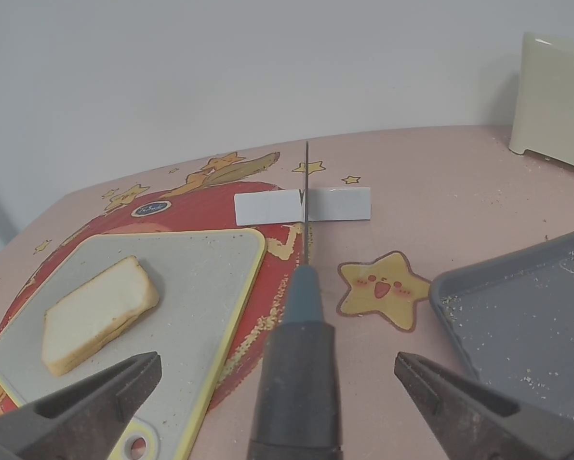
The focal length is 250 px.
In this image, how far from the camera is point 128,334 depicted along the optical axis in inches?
5.68

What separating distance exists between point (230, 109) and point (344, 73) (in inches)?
7.75

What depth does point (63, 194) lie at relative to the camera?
53.0 cm

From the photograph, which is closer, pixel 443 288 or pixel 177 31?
pixel 443 288

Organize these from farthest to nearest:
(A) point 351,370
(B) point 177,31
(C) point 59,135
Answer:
(C) point 59,135 > (B) point 177,31 > (A) point 351,370

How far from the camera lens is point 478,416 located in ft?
0.16

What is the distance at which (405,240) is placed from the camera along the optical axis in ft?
0.58

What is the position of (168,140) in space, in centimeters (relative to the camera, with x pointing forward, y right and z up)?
(43.6, -22.5, 17.3)

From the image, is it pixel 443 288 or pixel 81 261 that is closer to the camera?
pixel 443 288

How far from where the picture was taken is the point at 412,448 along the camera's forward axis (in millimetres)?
75

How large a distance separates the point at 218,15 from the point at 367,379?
0.47 m

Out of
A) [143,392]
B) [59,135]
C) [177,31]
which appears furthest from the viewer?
[59,135]

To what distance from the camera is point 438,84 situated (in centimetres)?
33.8

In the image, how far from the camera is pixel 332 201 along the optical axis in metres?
0.20

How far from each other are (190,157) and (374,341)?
45.0 centimetres

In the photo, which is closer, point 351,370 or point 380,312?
point 351,370

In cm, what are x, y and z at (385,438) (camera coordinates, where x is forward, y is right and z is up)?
(8.2, 4.2, -8.7)

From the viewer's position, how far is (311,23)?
31.0 centimetres

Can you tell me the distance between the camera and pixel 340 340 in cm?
12.5

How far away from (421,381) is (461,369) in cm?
4.3

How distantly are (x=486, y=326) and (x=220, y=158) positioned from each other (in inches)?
16.74

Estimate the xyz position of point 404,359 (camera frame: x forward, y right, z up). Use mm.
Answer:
(90, 48, -53)
